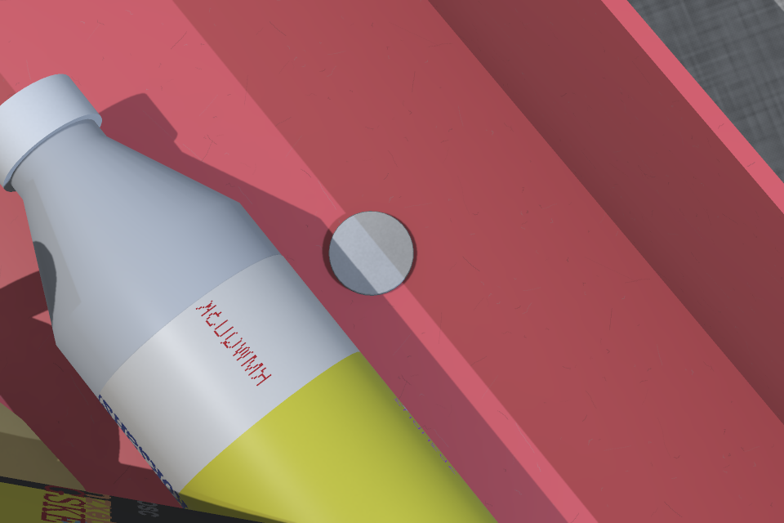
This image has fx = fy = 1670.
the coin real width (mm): 22
